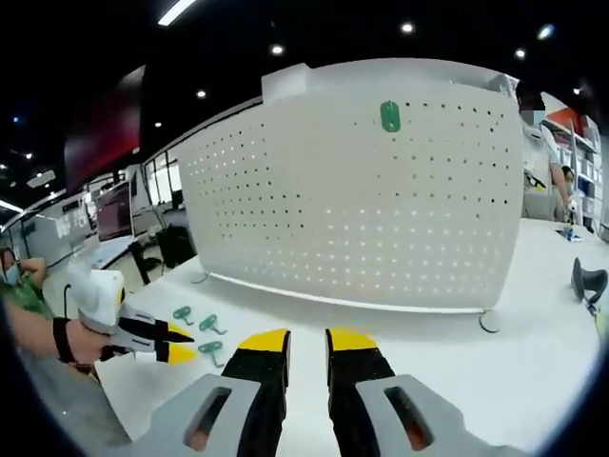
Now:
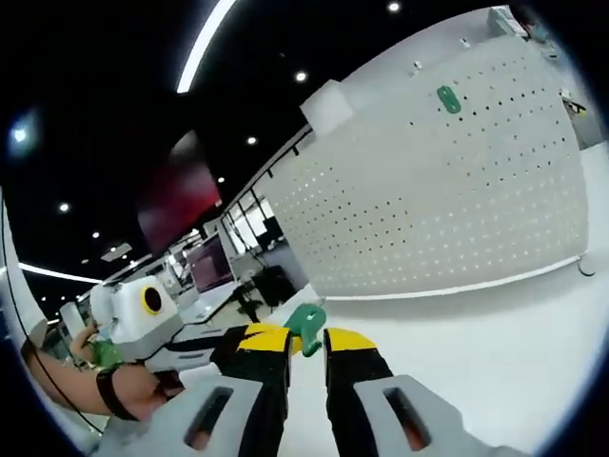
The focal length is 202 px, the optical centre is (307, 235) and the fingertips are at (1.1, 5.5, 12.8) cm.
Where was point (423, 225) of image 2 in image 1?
[329, 229]
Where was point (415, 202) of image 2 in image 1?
[328, 203]
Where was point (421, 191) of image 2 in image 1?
[334, 195]
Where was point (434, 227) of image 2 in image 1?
[340, 234]
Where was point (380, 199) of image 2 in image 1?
[291, 189]
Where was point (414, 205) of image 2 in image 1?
[326, 206]
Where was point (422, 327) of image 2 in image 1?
[300, 330]
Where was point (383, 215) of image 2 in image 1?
[289, 207]
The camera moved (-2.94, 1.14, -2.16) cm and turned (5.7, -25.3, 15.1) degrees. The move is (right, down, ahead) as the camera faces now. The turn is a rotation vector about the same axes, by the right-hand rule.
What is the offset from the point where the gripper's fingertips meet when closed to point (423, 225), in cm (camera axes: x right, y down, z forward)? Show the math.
Match in image 1: (329, 229)
Lens distortion: too large to triangulate
Depth ~ 30.2 cm
Right of the camera ~ 19.8 cm
Down from the camera ~ -1.7 cm
From the fingertips = (right, down, depth) - fingertips = (19.8, -1.7, 30.2) - (1.1, 5.5, 12.8) = (18.7, -7.2, 17.4) cm
Between the fingers? no
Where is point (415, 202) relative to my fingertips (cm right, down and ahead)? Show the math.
Match in image 1: (328, 203)
Lens distortion: too large to triangulate
Depth ~ 29.6 cm
Right of the camera ~ 17.8 cm
Down from the camera ~ -5.4 cm
From the fingertips = (right, down, depth) - fingertips = (17.8, -5.4, 29.6) - (1.1, 5.5, 12.8) = (16.7, -10.9, 16.8) cm
Between the fingers? no
